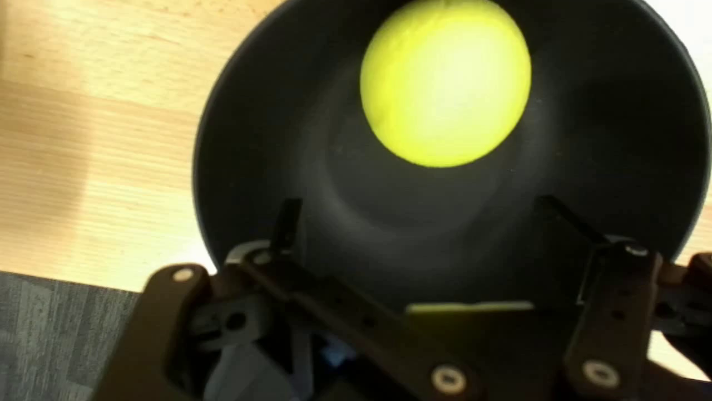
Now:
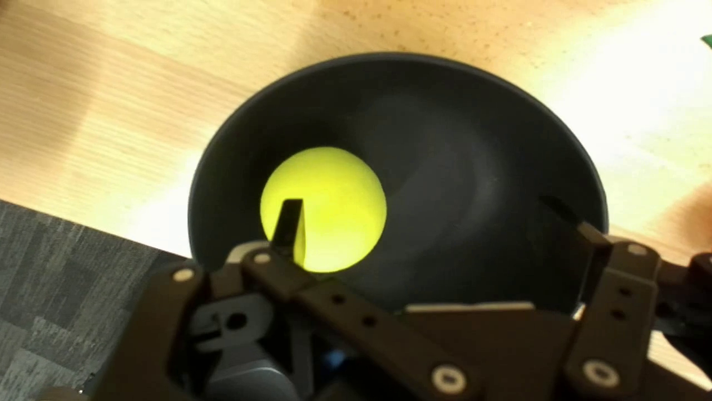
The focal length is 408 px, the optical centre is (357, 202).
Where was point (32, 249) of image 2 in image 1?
[85, 310]
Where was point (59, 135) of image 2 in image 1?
[65, 202]
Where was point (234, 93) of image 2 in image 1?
hidden
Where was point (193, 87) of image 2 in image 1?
[183, 132]
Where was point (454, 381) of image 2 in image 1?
on the gripper
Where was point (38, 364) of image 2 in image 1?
out of view
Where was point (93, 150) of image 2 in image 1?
[100, 211]
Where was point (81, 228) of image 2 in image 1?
hidden
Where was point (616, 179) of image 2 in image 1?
hidden
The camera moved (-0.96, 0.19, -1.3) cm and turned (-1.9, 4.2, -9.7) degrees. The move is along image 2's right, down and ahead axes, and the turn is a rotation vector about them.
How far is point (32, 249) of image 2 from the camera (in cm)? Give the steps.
In image 1: (85, 310)
Lens distortion: small
Without the rotation = (85, 310) rotated by (1.9, -4.2, 9.7) degrees = (27, 249)
Parallax in x = 27 - 32 = -5 px, too small to triangulate
Depth ≈ 149.3 cm
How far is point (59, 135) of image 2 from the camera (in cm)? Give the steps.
In image 1: (65, 202)
Lens distortion: small
Without the rotation = (65, 202) rotated by (1.9, -4.2, 9.7) degrees = (22, 133)
Parallax in x = 22 - 59 = -37 px
Pixels from centre = 22 - 357 = -335 px
Depth = (focal length · move right - pixels from centre · move ahead) / parallax = (408 · (-0.96) - (-335) · (-1.3)) / (-37) = (-391.68 - 435.5) / (-37) = -827.18 / (-37) = 22.4 cm
